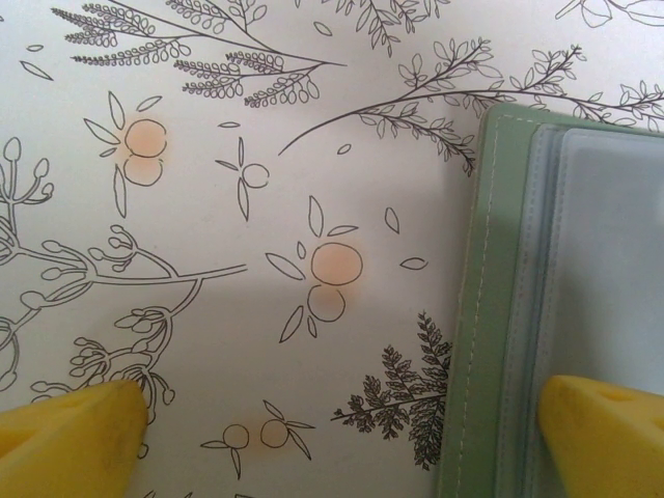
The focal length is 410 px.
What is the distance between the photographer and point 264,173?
0.103 metres

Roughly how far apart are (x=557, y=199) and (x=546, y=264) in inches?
0.59

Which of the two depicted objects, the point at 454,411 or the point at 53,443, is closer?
the point at 53,443

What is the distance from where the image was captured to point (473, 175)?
0.106 meters

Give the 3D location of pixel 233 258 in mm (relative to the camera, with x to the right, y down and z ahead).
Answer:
(-25, 2, 100)

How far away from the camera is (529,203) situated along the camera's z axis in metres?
0.092

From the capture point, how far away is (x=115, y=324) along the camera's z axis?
97 mm

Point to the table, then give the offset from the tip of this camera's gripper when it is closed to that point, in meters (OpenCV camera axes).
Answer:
(208, 208), offset (-0.034, -0.045, 0.008)

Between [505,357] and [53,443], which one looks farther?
[505,357]

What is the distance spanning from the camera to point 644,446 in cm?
6.4

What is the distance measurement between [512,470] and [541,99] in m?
0.095

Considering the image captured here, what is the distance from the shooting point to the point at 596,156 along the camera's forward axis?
0.092 metres

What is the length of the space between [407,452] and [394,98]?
0.090 meters

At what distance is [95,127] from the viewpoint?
0.334ft

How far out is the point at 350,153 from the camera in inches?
4.13

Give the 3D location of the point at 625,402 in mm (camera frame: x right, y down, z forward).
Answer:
(55, 29, 75)

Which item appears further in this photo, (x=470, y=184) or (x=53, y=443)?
(x=470, y=184)

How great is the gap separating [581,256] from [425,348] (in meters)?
0.042
